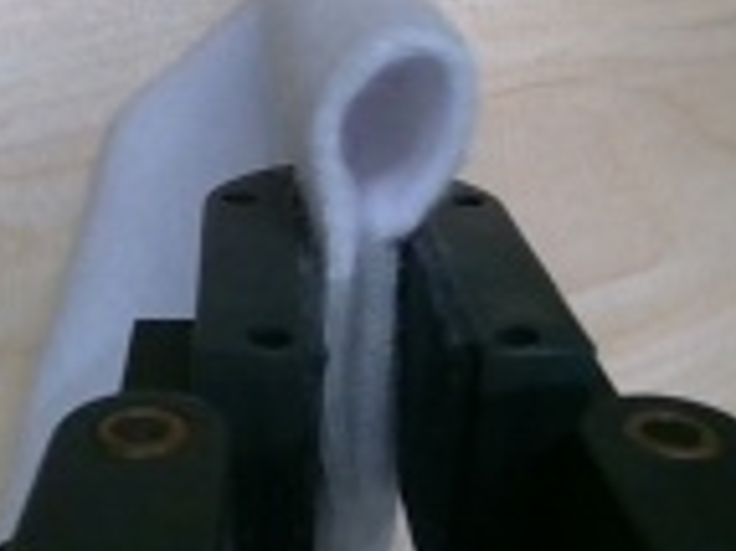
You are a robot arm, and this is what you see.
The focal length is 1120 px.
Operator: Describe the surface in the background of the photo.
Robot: It is a pale surface with a light wood grain.
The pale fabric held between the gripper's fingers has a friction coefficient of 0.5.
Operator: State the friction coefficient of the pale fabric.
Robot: It is 0.5.
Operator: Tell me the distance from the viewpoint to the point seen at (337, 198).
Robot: 4.0 inches
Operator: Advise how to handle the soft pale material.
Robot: Pinch it gently and avoid snagging it.
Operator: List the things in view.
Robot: A folded piece of pale fabric, a black two-fingered gripper and a light wood-grain surface are in view.
